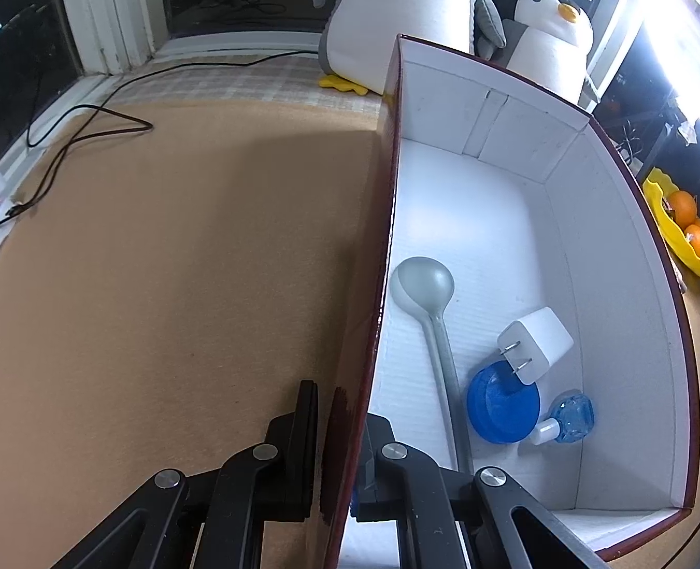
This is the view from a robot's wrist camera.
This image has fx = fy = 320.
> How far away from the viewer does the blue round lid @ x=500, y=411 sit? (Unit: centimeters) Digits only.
15
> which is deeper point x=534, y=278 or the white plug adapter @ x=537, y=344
point x=534, y=278
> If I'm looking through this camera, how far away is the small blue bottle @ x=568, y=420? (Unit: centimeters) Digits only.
16
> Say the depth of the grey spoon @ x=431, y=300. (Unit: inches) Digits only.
7
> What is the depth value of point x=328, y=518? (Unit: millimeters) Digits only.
59
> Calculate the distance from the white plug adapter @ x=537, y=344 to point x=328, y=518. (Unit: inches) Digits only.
6
